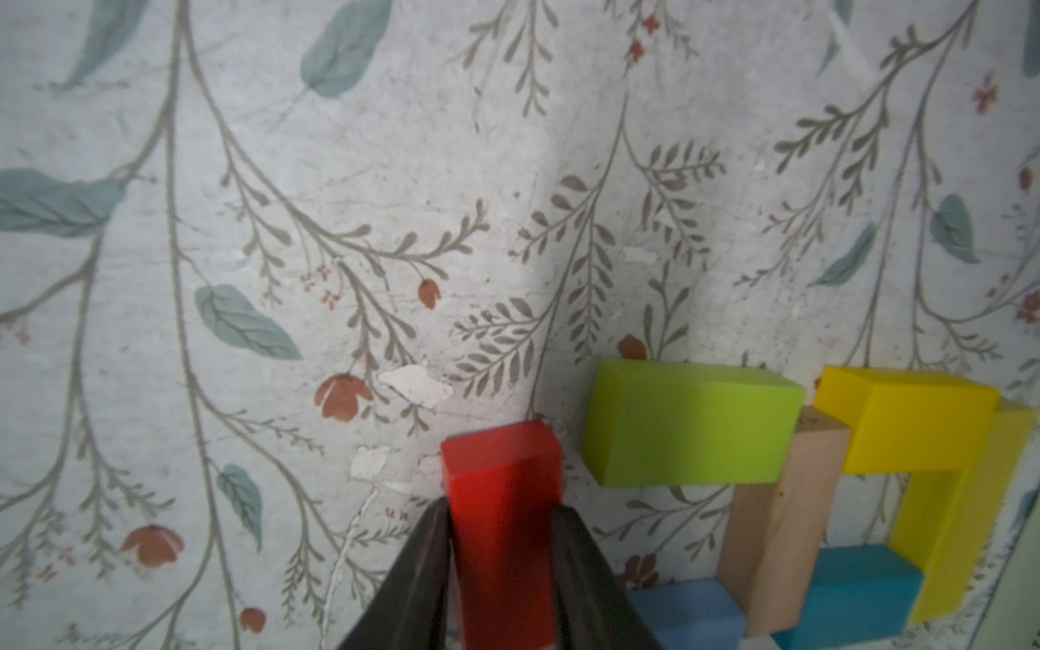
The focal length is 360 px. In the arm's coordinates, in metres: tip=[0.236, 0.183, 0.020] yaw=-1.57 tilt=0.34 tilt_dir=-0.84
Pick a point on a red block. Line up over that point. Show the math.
Red block: at (504, 466)
Going straight down, the gripper lands at: (506, 527)
Gap right in the picture ≈ -0.002 m
Gap up in the picture ≈ 0.021 m
Picture right, in the arm's axes = (cos(yaw), sin(yaw)) = (cos(-1.57), sin(-1.57)) = (0.001, -1.000)
Picture up, in the arm's axes = (-sin(yaw), cos(yaw)) = (1.000, 0.001)
Move = gap right * picture right + gap up * picture up = -0.002 * (0.001, -1.000) + 0.021 * (1.000, 0.001) = (0.021, 0.002) m
Goal = tip + move = (0.236, 0.183) + (0.021, 0.002) = (0.257, 0.185) m
Distance to move = sqrt(0.021^2 + 0.002^2) = 0.021 m
Lined up to begin with (within 0.02 m)? 0.021 >= 0.02, so no
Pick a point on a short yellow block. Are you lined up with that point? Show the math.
Short yellow block: at (918, 418)
Going straight down, the gripper lands at: (506, 527)
Gap right in the picture ≈ 0.138 m
Gap up in the picture ≈ 0.015 m
Picture right, in the arm's axes = (cos(yaw), sin(yaw)) = (cos(-1.57), sin(-1.57)) = (0.001, -1.000)
Picture up, in the arm's axes = (-sin(yaw), cos(yaw)) = (1.000, 0.001)
Move = gap right * picture right + gap up * picture up = 0.138 * (0.001, -1.000) + 0.015 * (1.000, 0.001) = (0.015, -0.138) m
Goal = tip + move = (0.236, 0.183) + (0.015, -0.138) = (0.251, 0.045) m
Distance to move = sqrt(0.015^2 + (-0.138)^2) = 0.139 m
Lined up (within 0.02 m)? 0.139 >= 0.02, so no
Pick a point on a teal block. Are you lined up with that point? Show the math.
Teal block: at (864, 587)
Going straight down, the gripper lands at: (506, 527)
Gap right in the picture ≈ 0.138 m
Gap up in the picture ≈ -0.051 m
Picture right, in the arm's axes = (cos(yaw), sin(yaw)) = (cos(-1.57), sin(-1.57)) = (0.001, -1.000)
Picture up, in the arm's axes = (-sin(yaw), cos(yaw)) = (1.000, 0.001)
Move = gap right * picture right + gap up * picture up = 0.138 * (0.001, -1.000) + (-0.051) * (1.000, 0.001) = (-0.051, -0.138) m
Goal = tip + move = (0.236, 0.183) + (-0.051, -0.138) = (0.185, 0.045) m
Distance to move = sqrt((-0.051)^2 + (-0.138)^2) = 0.147 m
Lined up (within 0.02 m)? 0.147 >= 0.02, so no
